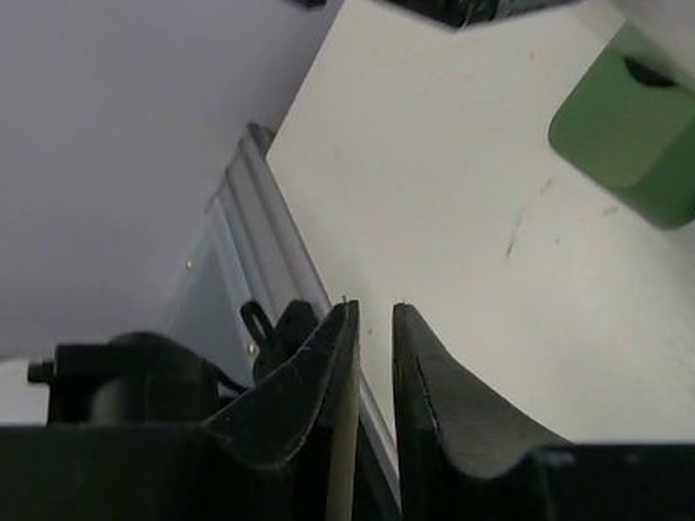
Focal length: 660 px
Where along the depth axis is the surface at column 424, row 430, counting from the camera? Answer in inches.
3 in
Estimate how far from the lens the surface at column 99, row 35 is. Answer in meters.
0.47 m
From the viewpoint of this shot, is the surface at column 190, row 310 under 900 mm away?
Yes
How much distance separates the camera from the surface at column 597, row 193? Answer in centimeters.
25 cm
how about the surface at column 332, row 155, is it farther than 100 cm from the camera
No
